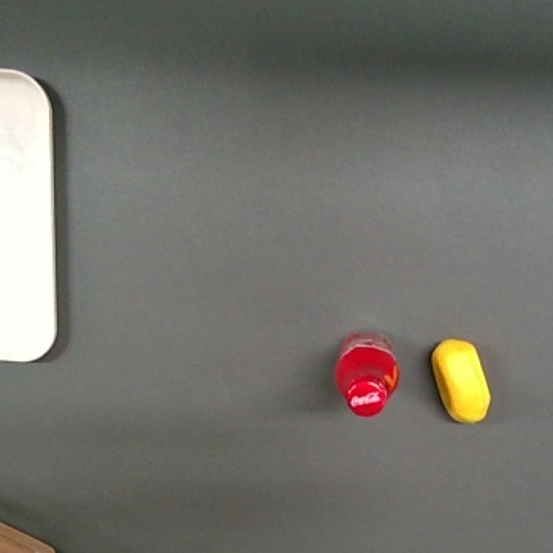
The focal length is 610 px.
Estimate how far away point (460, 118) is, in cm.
55.8
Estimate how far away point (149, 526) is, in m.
0.63
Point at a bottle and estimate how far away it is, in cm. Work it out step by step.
Location: (365, 368)
Edge pixels: (335, 373), (398, 373)
Span in pixels = 398 - 335 = 63 px
Real span: about 5.0 cm
Depth = focal length * real span / span in pixels = 610 * 5.0 / 63 = 48.4 cm
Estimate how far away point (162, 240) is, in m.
0.58
